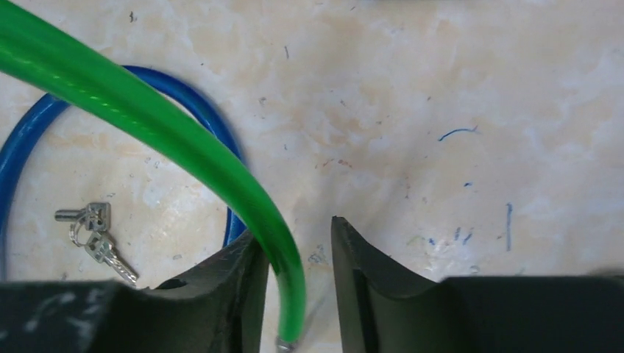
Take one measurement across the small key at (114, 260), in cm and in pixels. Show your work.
Physical span: about 4.3 cm
Opposite edges: (90, 236), (136, 281)
Apparent span = sqrt((136 - 90)^2 + (281 - 236)^2) = 64 px
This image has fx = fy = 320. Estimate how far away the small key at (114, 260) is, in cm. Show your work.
Distance from the camera = focal length * physical span / apparent span = 320 * 4.3 / 64 = 21.5 cm
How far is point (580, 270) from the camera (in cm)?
15.7
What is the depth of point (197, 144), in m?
0.072
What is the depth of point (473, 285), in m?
0.034
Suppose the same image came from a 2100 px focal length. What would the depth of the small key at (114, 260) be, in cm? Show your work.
Distance from the camera = focal length * physical span / apparent span = 2100 * 4.3 / 64 = 141.1 cm
